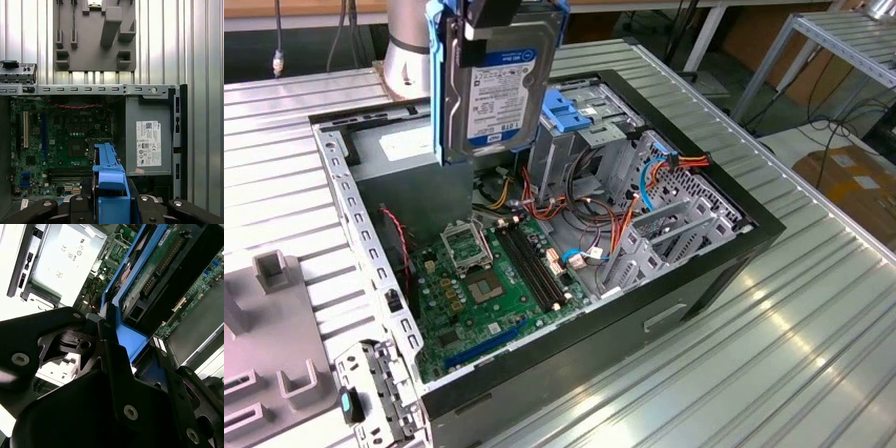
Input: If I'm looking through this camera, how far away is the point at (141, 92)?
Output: 30.6 cm
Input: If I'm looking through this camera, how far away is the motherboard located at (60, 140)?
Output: 43.9 cm
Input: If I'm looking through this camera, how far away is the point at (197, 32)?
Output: 50.6 cm
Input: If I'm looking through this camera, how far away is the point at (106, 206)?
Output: 11.3 cm
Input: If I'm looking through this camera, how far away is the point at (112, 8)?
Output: 33.0 cm
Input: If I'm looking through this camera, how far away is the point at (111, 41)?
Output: 43.8 cm
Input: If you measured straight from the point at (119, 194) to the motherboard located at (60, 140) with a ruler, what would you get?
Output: 34.5 cm
